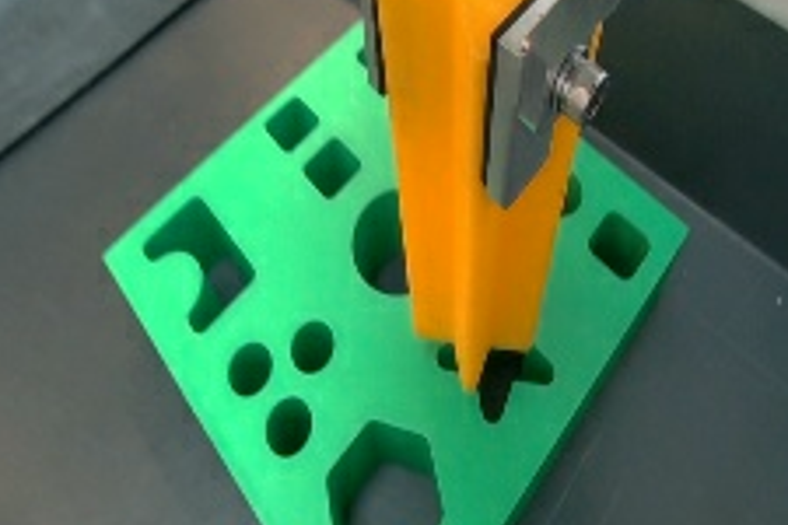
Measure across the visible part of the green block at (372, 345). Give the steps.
Real size ≈ 24.0 cm
Opposite edges: (154, 206), (550, 458)
Size in pixels = √((550 - 154)² + (458 - 206)²) = 469 px
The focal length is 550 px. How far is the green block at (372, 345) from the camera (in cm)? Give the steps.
Depth = focal length × real size / size in pixels = 550 × 24.0 / 469 = 28.1 cm
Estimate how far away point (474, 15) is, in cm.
11.9
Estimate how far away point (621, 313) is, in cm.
27.3
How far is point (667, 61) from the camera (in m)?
0.32
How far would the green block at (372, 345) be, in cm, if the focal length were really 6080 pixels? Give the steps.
Depth = focal length × real size / size in pixels = 6080 × 24.0 / 469 = 311.1 cm
